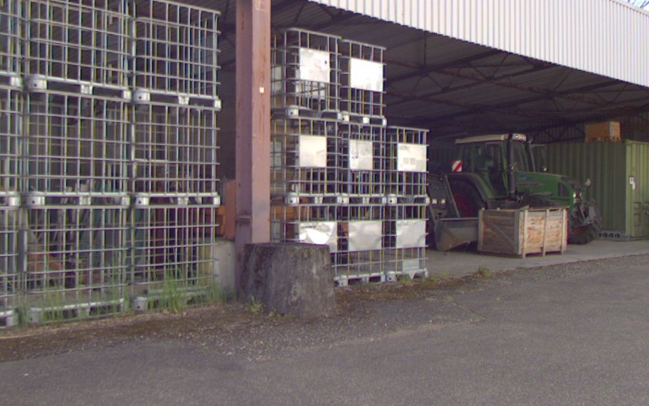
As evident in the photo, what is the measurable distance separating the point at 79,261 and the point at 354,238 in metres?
3.89

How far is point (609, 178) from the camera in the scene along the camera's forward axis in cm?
2195

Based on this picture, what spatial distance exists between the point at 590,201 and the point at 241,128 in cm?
1278

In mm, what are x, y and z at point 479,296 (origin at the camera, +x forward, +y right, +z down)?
(9827, 2075, 1209)

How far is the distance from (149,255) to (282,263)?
7.78ft

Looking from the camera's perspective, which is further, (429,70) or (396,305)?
(429,70)

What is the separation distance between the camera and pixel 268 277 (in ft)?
26.8

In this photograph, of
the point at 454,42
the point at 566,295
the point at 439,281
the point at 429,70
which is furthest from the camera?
the point at 429,70

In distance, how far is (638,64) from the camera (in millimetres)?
17073

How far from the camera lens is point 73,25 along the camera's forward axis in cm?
803

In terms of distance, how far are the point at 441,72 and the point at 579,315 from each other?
597 inches

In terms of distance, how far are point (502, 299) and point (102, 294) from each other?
17.2ft

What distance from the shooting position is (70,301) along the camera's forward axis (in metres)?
7.21

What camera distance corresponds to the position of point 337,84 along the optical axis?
11.5 m

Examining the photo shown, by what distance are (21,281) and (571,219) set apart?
1383cm

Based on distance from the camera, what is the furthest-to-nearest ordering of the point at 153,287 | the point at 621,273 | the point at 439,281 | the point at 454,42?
the point at 454,42, the point at 621,273, the point at 439,281, the point at 153,287

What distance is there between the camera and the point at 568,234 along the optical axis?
18141 millimetres

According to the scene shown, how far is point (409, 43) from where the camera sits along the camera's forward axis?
1893cm

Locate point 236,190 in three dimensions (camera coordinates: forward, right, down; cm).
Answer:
(911, -116, -16)

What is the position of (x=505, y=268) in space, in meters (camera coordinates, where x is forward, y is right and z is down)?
(12.76, 3.12, 1.10)

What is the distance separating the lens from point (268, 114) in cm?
898

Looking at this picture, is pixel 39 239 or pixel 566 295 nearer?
pixel 39 239

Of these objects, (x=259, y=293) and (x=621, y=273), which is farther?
(x=621, y=273)
